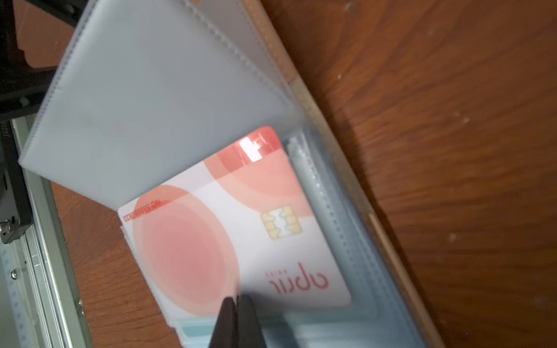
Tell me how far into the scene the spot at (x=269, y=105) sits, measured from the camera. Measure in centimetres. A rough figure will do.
8 centimetres
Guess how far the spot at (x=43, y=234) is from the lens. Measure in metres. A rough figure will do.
0.20 metres
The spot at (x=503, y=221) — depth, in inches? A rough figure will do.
3 inches
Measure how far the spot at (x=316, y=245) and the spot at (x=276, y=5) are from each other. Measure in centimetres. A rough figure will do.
7 centimetres
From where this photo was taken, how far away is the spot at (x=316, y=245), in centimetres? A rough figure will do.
9 centimetres
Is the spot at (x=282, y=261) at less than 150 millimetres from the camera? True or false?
True
